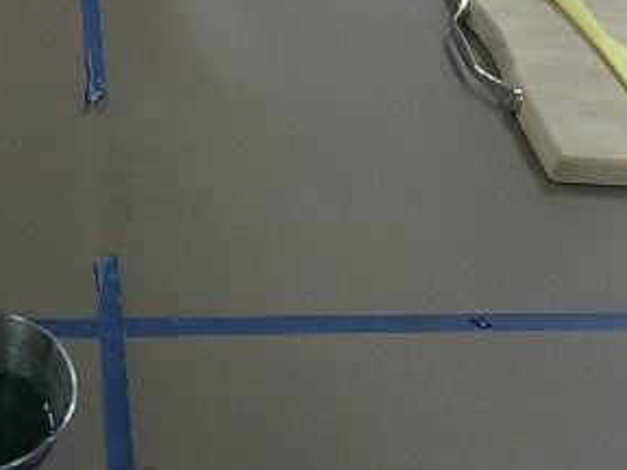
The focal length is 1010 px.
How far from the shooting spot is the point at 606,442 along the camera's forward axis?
398mm

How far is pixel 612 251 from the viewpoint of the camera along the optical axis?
0.494 m

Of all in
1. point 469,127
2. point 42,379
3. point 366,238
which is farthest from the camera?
point 469,127

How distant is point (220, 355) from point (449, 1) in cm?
35.6

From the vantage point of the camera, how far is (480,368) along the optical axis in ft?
1.366

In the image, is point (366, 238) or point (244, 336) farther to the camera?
point (366, 238)

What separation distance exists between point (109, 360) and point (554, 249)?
8.76 inches

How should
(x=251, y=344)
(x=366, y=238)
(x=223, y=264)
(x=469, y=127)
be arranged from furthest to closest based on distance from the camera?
1. (x=469, y=127)
2. (x=366, y=238)
3. (x=223, y=264)
4. (x=251, y=344)

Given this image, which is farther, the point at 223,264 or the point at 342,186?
the point at 342,186

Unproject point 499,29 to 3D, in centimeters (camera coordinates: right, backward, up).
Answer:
(11.1, -60.8, 12.2)

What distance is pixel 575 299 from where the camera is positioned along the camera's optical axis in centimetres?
46.1

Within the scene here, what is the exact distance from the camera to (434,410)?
1.293ft

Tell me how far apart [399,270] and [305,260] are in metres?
0.043

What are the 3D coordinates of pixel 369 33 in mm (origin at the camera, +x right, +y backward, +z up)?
(33, -612, 121)

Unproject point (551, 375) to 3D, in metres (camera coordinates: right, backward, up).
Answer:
(0.099, -0.421, -0.058)

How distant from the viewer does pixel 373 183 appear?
499 mm

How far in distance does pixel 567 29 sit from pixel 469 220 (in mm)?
196

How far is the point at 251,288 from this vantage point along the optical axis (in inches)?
16.82

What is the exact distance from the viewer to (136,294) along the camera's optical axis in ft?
1.353

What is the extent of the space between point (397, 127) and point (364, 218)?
0.084 meters

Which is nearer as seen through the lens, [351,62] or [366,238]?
[366,238]

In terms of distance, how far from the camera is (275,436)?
1.215ft

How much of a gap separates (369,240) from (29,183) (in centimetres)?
15.5
